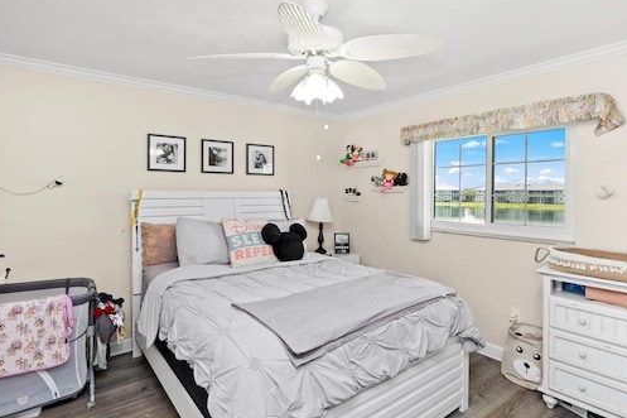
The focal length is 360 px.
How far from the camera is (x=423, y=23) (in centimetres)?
209

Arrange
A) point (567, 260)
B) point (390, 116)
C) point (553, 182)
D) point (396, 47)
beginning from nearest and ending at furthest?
point (396, 47)
point (567, 260)
point (553, 182)
point (390, 116)

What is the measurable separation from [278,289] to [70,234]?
1.91m

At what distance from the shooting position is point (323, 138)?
4.46m

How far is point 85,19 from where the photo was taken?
210cm

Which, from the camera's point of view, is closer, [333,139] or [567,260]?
[567,260]

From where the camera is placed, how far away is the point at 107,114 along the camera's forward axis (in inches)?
122

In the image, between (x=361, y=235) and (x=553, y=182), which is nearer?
(x=553, y=182)

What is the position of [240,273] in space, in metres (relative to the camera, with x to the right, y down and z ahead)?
(-0.55, 0.48, 2.69)

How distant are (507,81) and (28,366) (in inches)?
153

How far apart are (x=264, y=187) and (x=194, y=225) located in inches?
44.2

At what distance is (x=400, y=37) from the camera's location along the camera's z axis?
62.7 inches

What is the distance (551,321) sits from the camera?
7.69 feet

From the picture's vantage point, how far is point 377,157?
4.01m

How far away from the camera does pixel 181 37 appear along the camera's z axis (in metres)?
2.31

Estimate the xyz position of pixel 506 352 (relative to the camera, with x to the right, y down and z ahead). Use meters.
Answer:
(1.49, 1.11, 2.74)

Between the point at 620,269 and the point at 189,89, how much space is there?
3.58 metres

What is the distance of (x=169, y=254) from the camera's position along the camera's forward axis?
3.09 meters

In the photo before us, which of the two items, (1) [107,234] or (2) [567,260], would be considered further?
(1) [107,234]

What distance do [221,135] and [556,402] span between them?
3.54m

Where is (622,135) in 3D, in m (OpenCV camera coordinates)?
(2.06, -0.49, 2.37)

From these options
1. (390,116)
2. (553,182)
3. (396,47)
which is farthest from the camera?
(390,116)

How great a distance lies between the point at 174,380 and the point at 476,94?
3183 mm
